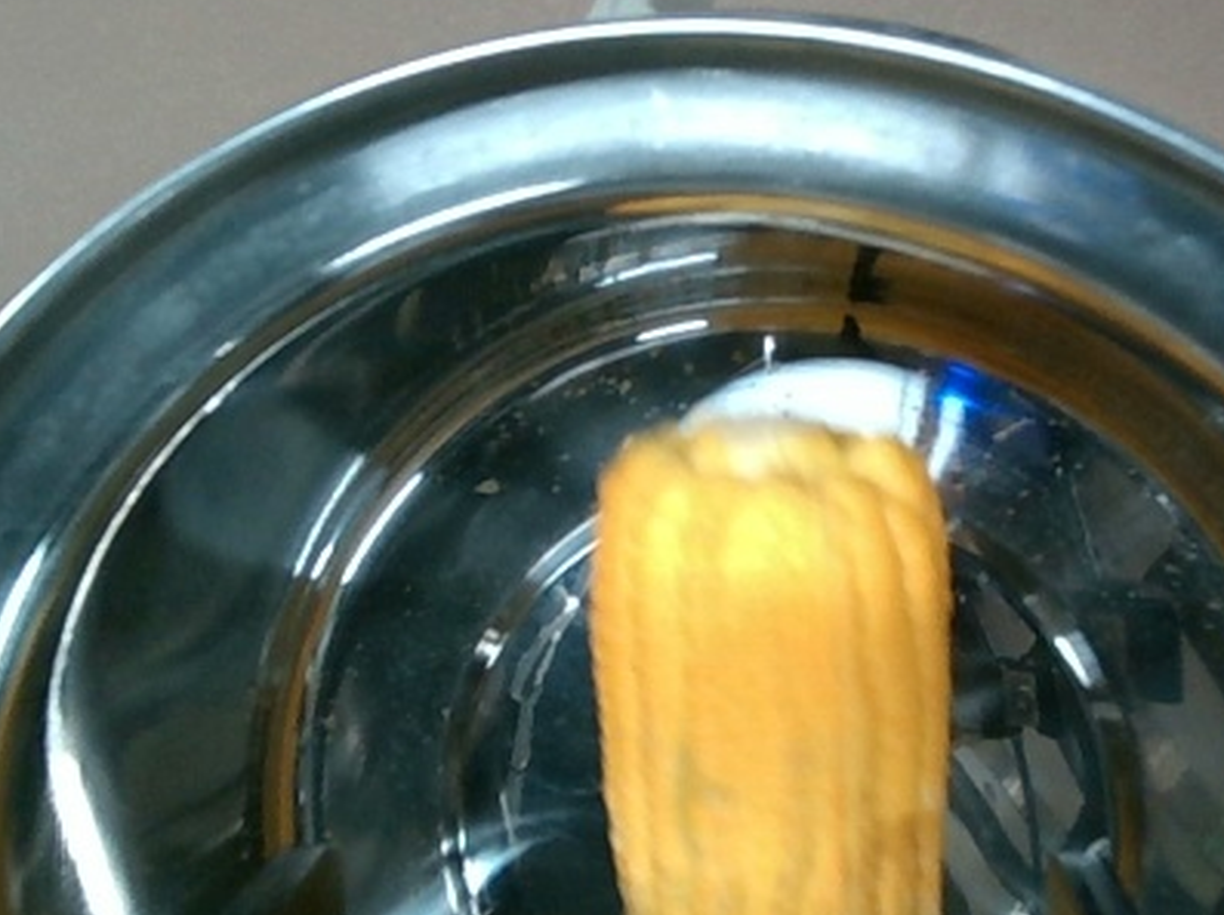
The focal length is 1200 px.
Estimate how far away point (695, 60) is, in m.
0.137
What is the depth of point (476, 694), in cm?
23.3
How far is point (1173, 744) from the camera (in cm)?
22.1
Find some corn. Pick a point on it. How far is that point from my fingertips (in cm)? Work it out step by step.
Where the fingertips would meet: at (706, 882), depth ≈ 16.4 cm
Corn: at (772, 553), depth ≈ 15.1 cm
Forward = object depth - fingertip depth = 15.1 - 16.4 = -1.3 cm
Right of the fingertips ≈ 0.9 cm
Down from the fingertips ≈ -4.7 cm
Distance = √(forward² + right² + down²) = √((-1.3)² + 0.9² + (-4.7)²) = 5.0 cm
